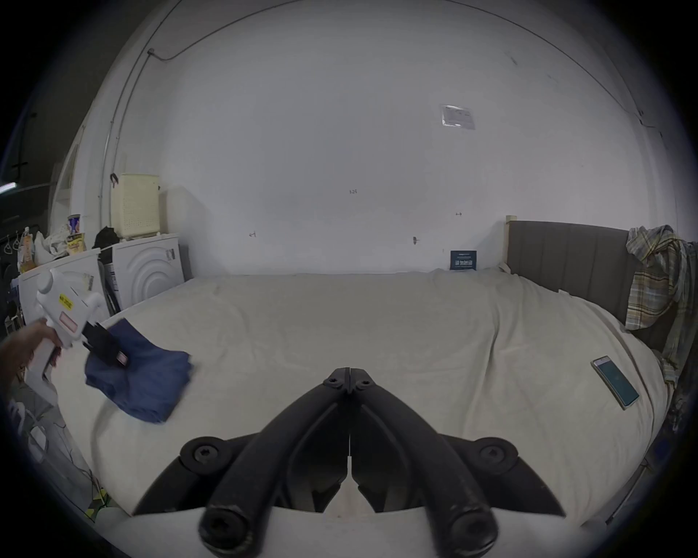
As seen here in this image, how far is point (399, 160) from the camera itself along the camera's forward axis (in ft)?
3.345

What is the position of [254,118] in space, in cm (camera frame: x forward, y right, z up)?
(100.8, -62.6, 106.8)

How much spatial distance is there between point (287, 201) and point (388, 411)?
1.248m

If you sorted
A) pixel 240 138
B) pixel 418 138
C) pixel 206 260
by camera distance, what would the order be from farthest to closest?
pixel 206 260 > pixel 240 138 > pixel 418 138

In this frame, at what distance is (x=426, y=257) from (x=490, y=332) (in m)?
0.776

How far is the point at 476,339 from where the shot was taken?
410 mm

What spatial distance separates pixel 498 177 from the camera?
0.955m

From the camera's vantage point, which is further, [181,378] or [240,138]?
[240,138]

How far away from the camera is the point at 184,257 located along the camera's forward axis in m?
1.308

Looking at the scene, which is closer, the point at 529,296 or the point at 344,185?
the point at 529,296

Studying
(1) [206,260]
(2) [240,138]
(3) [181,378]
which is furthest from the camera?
(1) [206,260]

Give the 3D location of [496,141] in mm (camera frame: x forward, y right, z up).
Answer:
(892, 930, 873)

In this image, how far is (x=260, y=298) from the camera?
2.465 feet

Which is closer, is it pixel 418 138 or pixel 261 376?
pixel 261 376

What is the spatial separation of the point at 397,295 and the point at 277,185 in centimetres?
94.8

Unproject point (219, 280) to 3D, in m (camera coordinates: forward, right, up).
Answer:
(1.058, -0.756, -0.007)

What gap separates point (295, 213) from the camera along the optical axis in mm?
1151

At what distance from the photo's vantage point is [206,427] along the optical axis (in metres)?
0.211

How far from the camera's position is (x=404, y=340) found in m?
0.450

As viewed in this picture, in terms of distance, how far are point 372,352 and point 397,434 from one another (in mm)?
382

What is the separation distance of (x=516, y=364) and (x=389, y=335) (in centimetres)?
29.7

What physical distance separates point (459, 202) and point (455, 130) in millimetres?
463

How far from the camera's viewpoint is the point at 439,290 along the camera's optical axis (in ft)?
2.465
